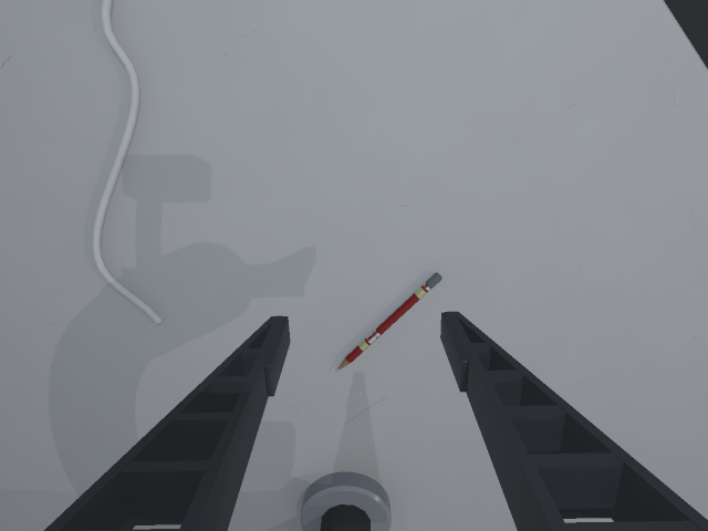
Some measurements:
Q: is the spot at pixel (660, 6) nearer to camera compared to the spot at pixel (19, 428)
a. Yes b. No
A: a
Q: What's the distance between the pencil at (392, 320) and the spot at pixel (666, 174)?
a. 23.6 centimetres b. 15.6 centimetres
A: a
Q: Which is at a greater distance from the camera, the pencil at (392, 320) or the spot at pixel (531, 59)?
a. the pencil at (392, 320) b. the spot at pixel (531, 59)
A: a
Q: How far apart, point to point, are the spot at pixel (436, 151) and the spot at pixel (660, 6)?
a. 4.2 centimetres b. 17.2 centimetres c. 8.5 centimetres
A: b
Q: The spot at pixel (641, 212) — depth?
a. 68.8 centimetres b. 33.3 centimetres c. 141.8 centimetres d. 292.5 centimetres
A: b
